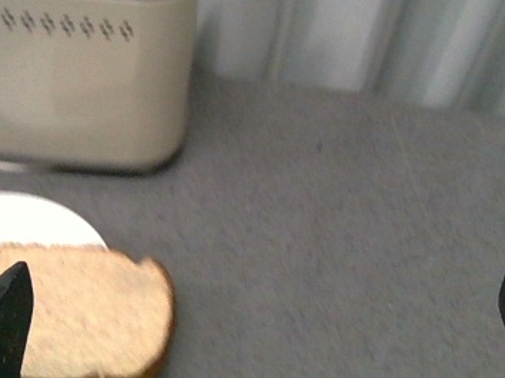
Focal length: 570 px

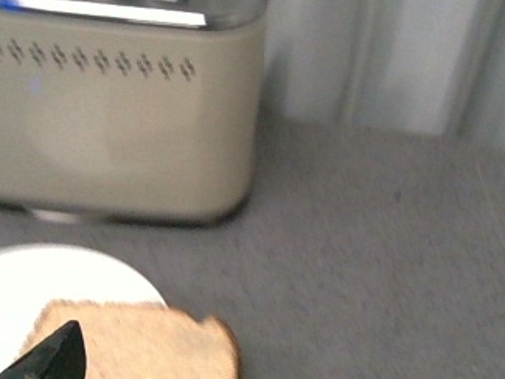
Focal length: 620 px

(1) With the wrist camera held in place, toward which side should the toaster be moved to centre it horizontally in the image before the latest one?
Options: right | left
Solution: right
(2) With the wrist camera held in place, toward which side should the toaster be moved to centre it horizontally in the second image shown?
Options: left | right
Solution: right
